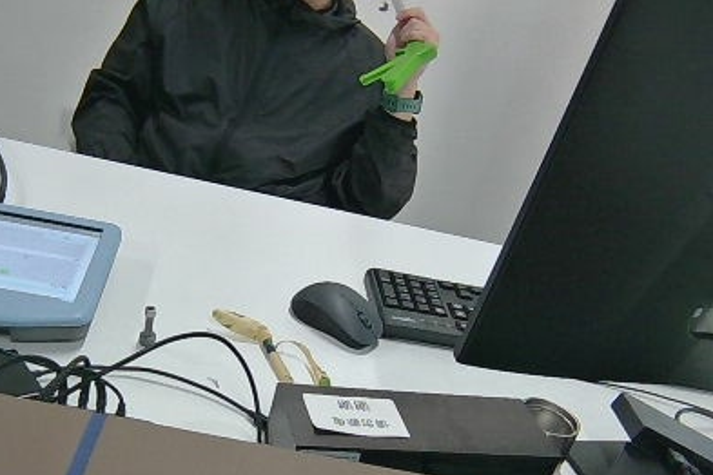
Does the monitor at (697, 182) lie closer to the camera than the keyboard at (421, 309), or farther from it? closer
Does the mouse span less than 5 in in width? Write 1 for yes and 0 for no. 1
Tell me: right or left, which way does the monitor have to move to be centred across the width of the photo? left
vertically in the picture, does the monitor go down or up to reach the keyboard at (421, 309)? down
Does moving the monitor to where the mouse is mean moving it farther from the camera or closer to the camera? farther
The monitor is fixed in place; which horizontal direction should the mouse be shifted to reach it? right
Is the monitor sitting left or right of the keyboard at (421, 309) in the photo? right
